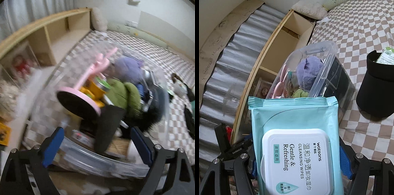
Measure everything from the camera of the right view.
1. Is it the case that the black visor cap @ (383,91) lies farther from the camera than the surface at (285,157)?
yes
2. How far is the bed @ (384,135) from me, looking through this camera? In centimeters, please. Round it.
Approximately 19 centimeters.
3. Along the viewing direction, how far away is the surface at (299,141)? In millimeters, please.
80 millimeters from the camera.
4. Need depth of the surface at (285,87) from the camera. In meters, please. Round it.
Maybe 0.39 meters.
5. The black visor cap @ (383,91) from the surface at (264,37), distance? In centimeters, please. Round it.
That's roughly 112 centimeters.
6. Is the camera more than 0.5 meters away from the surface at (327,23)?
yes
